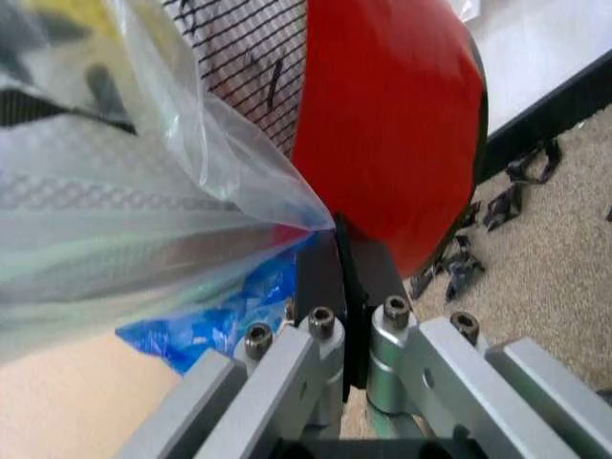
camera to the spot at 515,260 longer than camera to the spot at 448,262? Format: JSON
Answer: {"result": false}
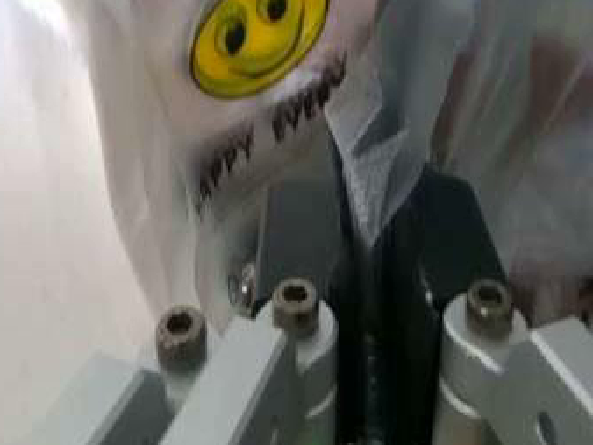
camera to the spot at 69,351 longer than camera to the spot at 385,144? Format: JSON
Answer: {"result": true}
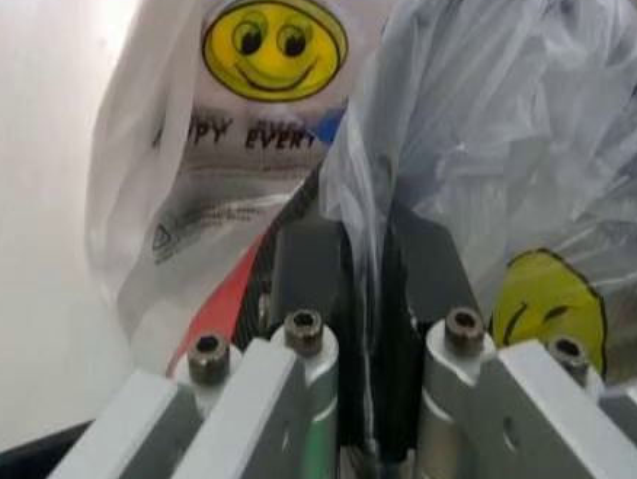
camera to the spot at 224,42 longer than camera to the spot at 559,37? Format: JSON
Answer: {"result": true}
